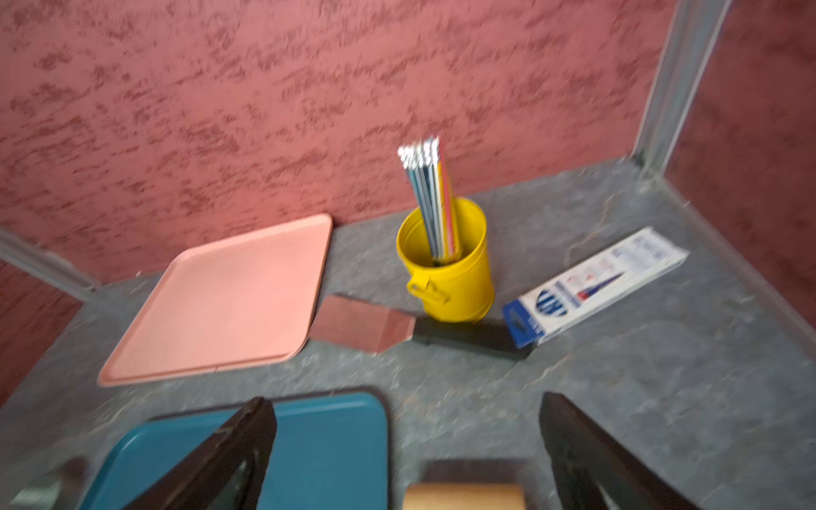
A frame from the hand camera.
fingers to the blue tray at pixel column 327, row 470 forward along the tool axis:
10.3 centimetres
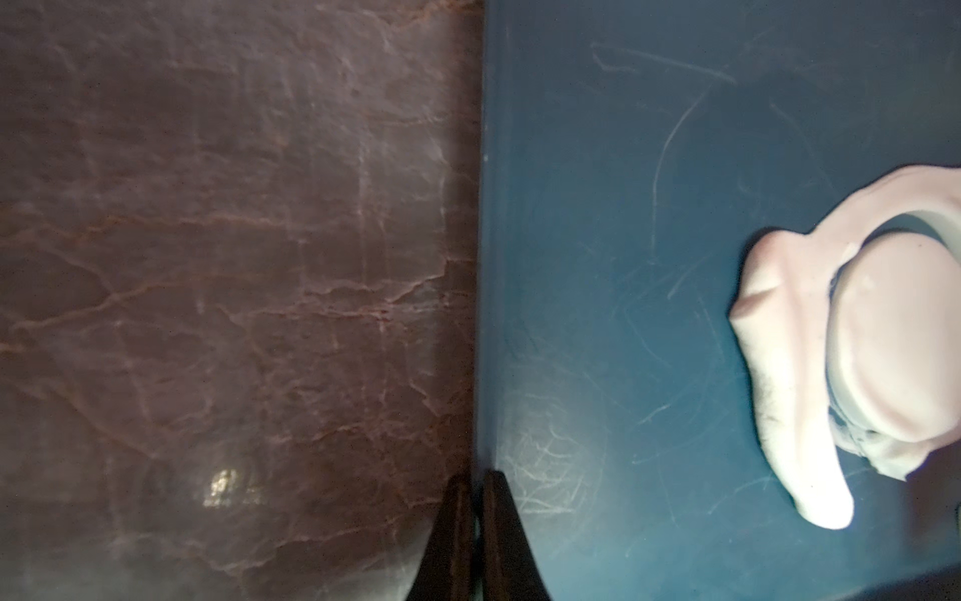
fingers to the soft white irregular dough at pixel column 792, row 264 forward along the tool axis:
4.0 centimetres
